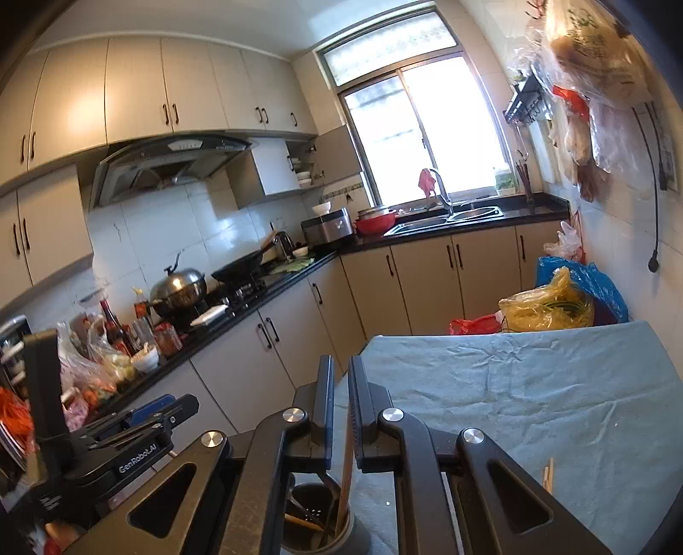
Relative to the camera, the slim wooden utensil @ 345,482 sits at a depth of 6.5 inches.
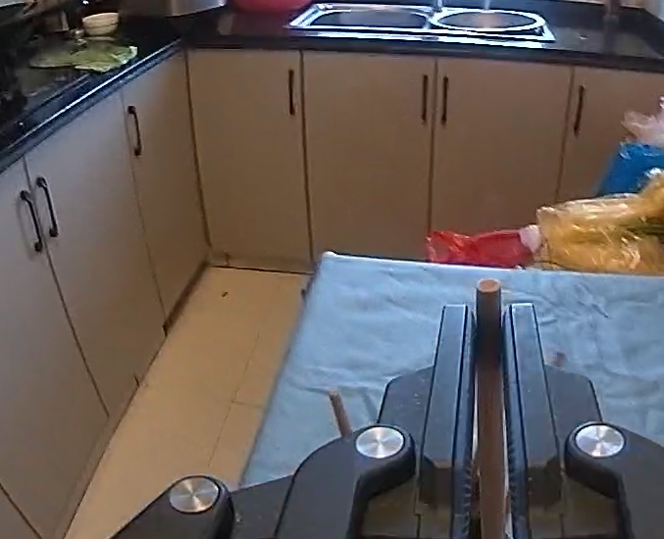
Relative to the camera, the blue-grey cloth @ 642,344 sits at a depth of 23.6 inches.
